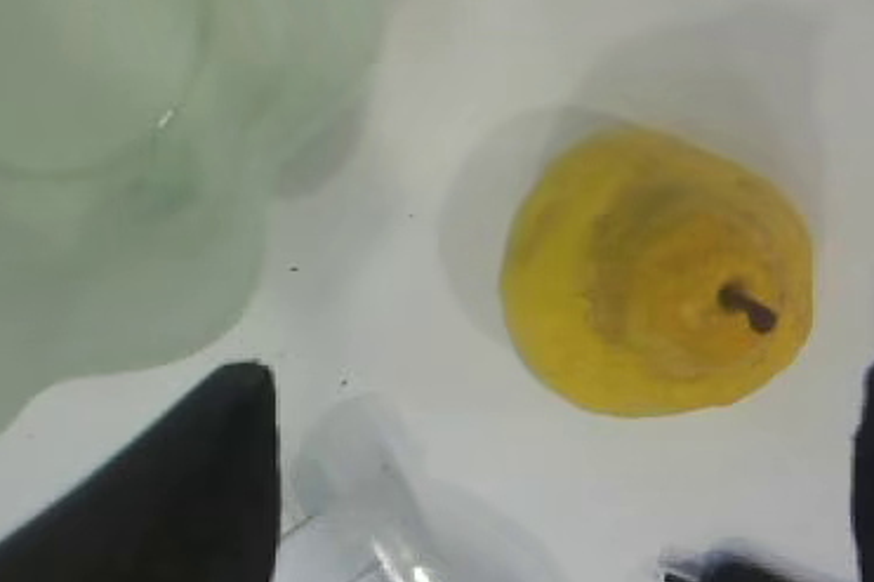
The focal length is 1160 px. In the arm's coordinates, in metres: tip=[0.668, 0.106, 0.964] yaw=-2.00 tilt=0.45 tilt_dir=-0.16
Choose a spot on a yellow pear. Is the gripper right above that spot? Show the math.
Yellow pear: at (656, 272)
Going straight down, the gripper lands at: (629, 329)
Offset right in the picture ≈ 0.005 m
Offset up in the picture ≈ 0.012 m
Picture right, in the arm's axes = (cos(yaw), sin(yaw)) = (cos(-2.00), sin(-2.00)) = (-0.416, -0.909)
Picture up, in the arm's axes = (-sin(yaw), cos(yaw)) = (0.909, -0.416)
Move = offset right × picture right + offset up × picture up = 0.005 × (-0.416, -0.909) + 0.012 × (0.909, -0.416) = (0.009, -0.010) m
Goal = tip + move = (0.668, 0.106) + (0.009, -0.010) = (0.677, 0.096) m
Length of the move = √(0.009² + (-0.010)²) = 0.013 m
Lined up (within 0.02 m)? 0.013 < 0.02, so yes
